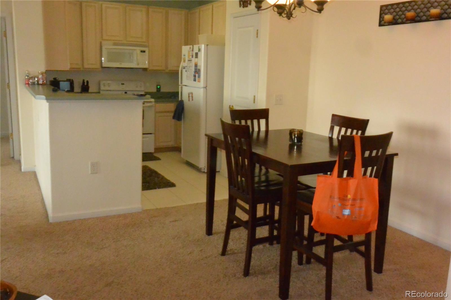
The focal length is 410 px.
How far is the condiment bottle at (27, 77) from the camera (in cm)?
528.4
